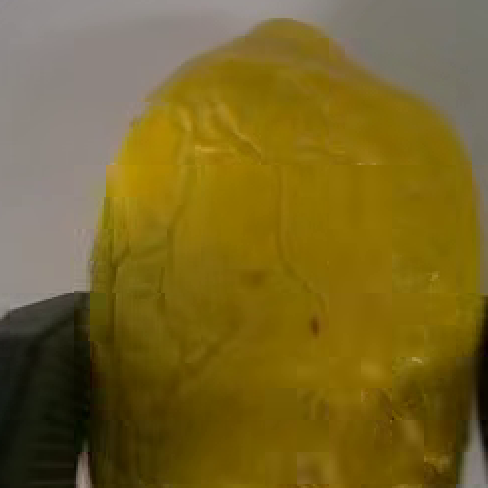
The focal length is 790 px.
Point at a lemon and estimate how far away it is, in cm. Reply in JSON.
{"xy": [287, 305], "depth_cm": 7.5}
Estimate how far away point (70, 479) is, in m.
0.08
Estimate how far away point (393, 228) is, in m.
0.08
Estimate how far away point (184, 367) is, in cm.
7.8
